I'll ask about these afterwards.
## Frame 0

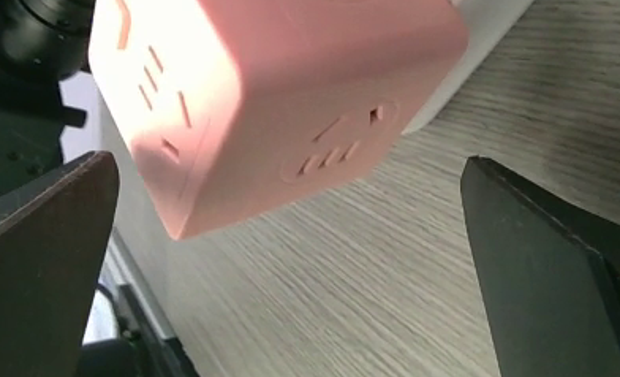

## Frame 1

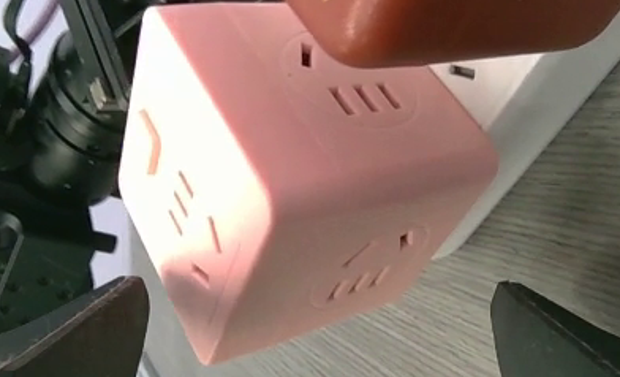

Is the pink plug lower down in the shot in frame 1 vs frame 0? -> Yes.
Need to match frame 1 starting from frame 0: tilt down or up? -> Up.
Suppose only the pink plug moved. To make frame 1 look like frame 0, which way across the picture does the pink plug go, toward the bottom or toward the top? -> Toward the top.
